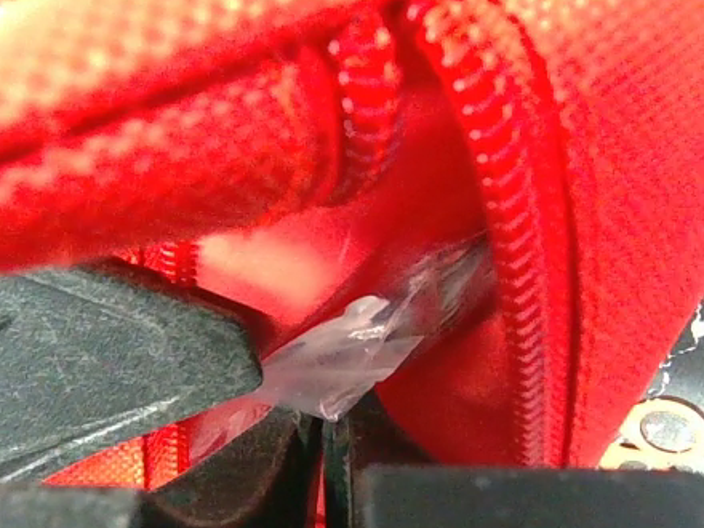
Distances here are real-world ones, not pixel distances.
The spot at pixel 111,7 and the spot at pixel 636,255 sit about 60 mm from each other.
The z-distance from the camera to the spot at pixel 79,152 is 48 mm.
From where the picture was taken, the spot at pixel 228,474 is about 81 mm away.
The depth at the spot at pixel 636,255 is 73 mm.
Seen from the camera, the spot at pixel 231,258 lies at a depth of 91 mm.
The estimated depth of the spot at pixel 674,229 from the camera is 75 mm.
